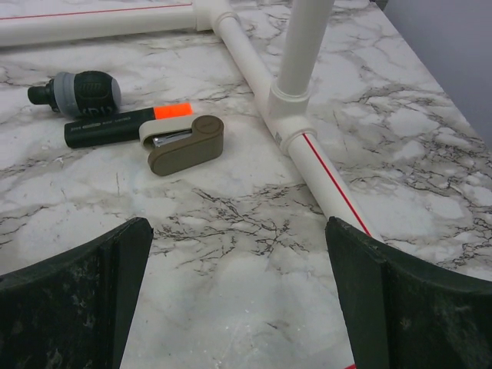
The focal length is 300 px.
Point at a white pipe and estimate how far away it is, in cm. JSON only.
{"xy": [310, 14], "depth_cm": 18.6}
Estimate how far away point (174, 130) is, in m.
0.239
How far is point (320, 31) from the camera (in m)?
0.196
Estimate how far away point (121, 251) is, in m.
0.116
